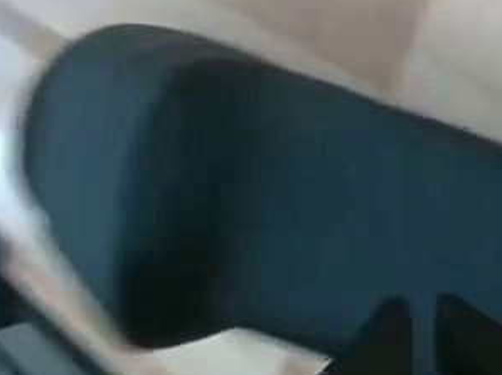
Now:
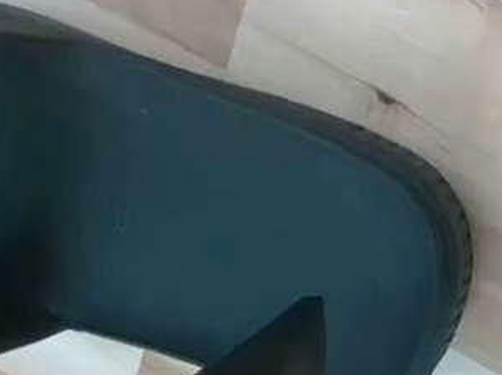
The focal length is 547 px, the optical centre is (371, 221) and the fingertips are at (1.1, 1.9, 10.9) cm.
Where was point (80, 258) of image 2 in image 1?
[251, 261]
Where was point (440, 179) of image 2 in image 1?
out of view
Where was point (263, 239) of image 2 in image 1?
[429, 255]
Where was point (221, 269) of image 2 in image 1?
[384, 281]
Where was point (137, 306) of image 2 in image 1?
[298, 309]
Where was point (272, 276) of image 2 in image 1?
[434, 290]
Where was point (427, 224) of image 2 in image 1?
out of view
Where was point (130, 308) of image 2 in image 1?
[287, 311]
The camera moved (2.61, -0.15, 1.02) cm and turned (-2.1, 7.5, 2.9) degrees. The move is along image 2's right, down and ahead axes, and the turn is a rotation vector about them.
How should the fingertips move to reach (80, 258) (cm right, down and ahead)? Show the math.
Match in image 1: (251, 261)
Lens distortion: small
Without the rotation = (251, 261) rotated by (2.1, -7.5, -2.9) degrees = (175, 250)
Shift in x = 175 - 80 = 95 px
Pixels from centre = 175 - 371 = -196 px
Depth = (focal length * move right - pixels from centre * move ahead) / shift = (547 * 2.61 - (-196) * 1.02) / 95 = (1427.67 - (-199.92)) / 95 = 1627.59 / 95 = 17.1 cm
Right of the camera: about -9.2 cm
Down from the camera: about 1.2 cm
From the fingertips = (right, down, depth) - fingertips = (-9.2, 1.2, 17.1) - (1.1, 1.9, 10.9) = (-10.3, -0.7, 6.2) cm
Would the fingertips close on that exact spot? no
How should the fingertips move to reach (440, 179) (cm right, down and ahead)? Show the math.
Match in image 1: out of view, so can't triangulate
Depth: about 14.4 cm
Right of the camera = (x - centre x) * depth / focal length = (440 - 371) * 14.4 / 547 = 1.8 cm
Down from the camera = (y - centre y) * depth / focal length = (179 - 221) * 14.4 / 547 = -1.1 cm
From the fingertips = (right, down, depth) - fingertips = (1.8, -1.1, 14.4) - (1.1, 1.9, 10.9) = (0.7, -3.0, 3.5) cm
Would the fingertips close on that exact spot? no
